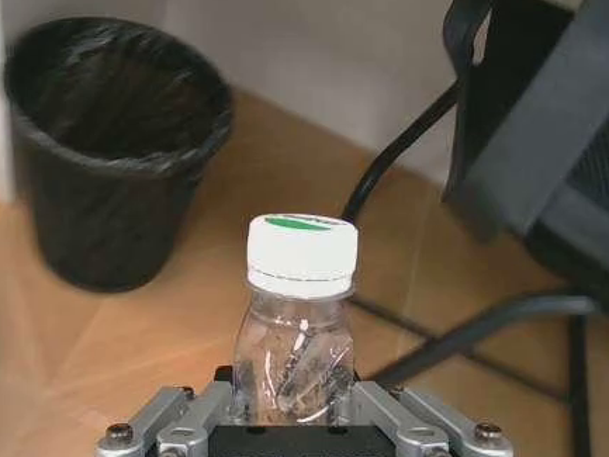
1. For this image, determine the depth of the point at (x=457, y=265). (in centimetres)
101.9
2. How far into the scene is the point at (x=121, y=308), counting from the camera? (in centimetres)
73.0
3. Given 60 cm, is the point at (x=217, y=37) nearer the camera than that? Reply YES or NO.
NO
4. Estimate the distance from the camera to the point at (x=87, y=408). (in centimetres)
61.9
